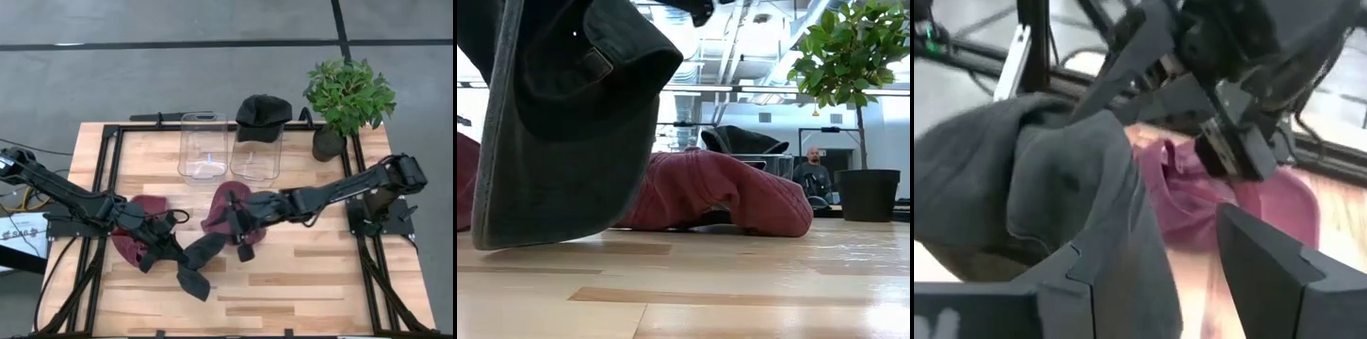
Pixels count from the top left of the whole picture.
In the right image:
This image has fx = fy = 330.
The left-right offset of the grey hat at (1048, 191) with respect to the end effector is 5 cm left.
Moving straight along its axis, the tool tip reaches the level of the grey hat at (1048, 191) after 4 cm.
